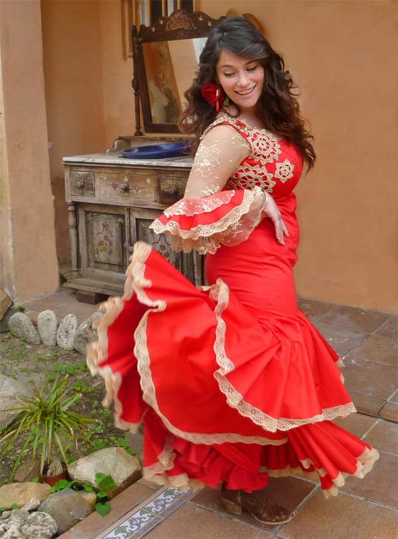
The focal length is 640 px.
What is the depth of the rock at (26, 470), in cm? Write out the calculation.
Opposite edges: (14, 475), (39, 475)
Physical size ≈ 11.9 cm
Size in pixels = 39 - 14 = 25 px
Depth = focal length * physical size / size in pixels = 640 * 11.9 / 25 = 304.6 cm
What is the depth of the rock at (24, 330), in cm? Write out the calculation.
Opposite edges: (16, 312), (35, 344)
Physical size ≈ 27.1 cm
Size in pixels = sqrt((35 - 16)^2 + (344 - 312)^2) = 37 px
Depth = focal length * physical size / size in pixels = 640 * 27.1 / 37 = 468.8 cm
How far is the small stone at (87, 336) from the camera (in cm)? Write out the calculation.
Opposite edges: (100, 312), (75, 350)
Physical size ≈ 30.5 cm
Size in pixels = sqrt((100 - 75)^2 + (350 - 312)^2) = 45 px
Depth = focal length * physical size / size in pixels = 640 * 30.5 / 45 = 433.8 cm
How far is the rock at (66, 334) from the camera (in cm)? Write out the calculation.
Opposite edges: (69, 313), (63, 349)
Physical size ≈ 25.0 cm
Size in pixels = sqrt((69 - 63)^2 + (349 - 313)^2) = 36 px
Depth = focal length * physical size / size in pixels = 640 * 25.0 / 36 = 444.4 cm
